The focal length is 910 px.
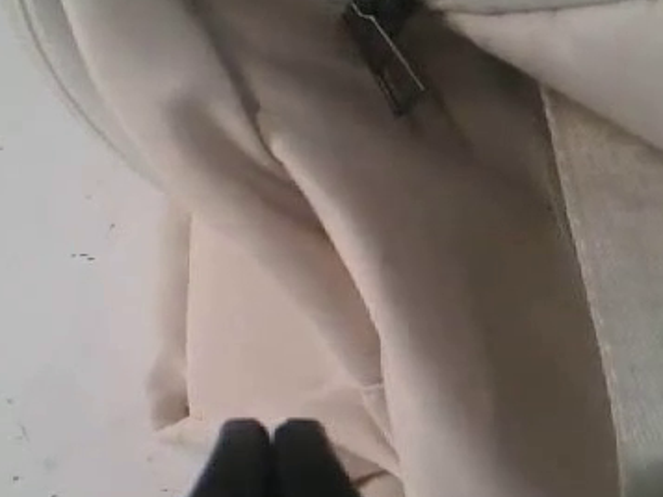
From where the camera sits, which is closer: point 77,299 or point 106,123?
point 106,123

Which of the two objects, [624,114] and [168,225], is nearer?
[624,114]

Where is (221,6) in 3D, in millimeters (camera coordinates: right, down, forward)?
(-22, -48, 181)

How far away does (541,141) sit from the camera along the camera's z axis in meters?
0.19

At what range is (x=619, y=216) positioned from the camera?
0.15m

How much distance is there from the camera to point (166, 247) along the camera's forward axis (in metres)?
0.30

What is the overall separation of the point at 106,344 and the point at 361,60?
0.13m

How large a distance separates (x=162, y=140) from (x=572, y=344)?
0.08 m

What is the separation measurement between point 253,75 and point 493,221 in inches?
2.13

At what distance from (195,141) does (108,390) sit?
0.13 m

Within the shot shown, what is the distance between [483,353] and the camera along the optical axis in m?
0.16

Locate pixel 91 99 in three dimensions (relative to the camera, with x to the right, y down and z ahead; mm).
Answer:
(-44, -27, 163)

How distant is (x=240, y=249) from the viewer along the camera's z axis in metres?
0.17

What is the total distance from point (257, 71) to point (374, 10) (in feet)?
0.09

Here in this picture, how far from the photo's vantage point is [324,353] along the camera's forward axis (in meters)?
0.18

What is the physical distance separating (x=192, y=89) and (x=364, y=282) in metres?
0.04

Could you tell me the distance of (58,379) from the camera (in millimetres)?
268

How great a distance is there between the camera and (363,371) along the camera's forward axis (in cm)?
17.0

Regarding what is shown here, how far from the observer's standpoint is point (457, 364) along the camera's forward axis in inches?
6.20

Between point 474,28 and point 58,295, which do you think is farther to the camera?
point 58,295

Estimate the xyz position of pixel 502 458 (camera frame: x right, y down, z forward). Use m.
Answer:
(0.028, 0.034, 0.152)
